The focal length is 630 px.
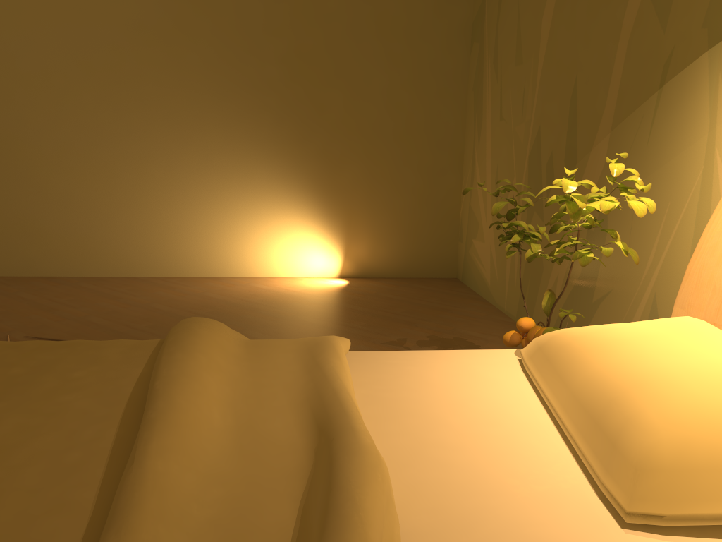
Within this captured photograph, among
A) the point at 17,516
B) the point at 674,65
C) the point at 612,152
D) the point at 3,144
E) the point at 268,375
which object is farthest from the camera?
the point at 3,144

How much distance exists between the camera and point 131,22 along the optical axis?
13.3 ft

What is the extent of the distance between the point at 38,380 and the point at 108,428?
1.05ft

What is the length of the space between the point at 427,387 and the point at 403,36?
340 cm

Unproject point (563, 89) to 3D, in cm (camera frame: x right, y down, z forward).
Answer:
(96, -86, 295)

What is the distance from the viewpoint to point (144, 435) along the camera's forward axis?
0.97m

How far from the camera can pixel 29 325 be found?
3169 mm

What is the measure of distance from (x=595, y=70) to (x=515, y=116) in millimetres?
892

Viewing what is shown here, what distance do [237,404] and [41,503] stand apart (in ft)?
1.38

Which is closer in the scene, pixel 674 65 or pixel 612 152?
pixel 674 65

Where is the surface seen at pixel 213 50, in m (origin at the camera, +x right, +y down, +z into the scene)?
(-0.98, -1.46, 4.16)

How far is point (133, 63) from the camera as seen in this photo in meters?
4.11

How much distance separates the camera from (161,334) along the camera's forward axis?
3097mm

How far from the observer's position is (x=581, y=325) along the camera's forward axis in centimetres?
277

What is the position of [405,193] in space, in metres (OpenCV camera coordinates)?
(0.32, -0.56, 4.52)

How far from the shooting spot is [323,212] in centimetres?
446

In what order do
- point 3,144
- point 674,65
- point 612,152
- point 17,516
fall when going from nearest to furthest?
point 17,516 < point 674,65 < point 612,152 < point 3,144

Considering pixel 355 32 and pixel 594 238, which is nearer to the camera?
pixel 594 238

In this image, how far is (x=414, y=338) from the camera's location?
3.16 m

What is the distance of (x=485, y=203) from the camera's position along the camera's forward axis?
4050 millimetres

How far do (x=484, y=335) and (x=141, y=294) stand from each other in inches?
83.1

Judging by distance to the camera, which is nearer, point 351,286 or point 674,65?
point 674,65

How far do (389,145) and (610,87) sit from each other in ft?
6.79
